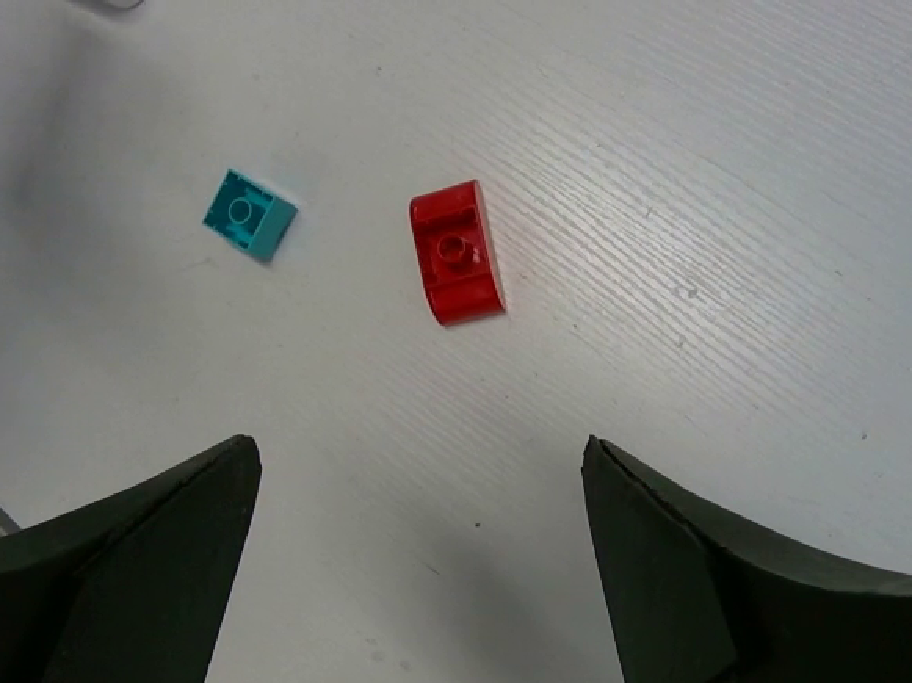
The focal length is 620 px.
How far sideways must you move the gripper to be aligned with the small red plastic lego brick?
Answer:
right by 1.0 cm
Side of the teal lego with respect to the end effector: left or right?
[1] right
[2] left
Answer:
2
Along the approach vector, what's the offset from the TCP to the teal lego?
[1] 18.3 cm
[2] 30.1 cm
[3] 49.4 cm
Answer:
1
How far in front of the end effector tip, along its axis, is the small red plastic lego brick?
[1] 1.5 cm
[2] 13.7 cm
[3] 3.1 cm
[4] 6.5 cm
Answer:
2
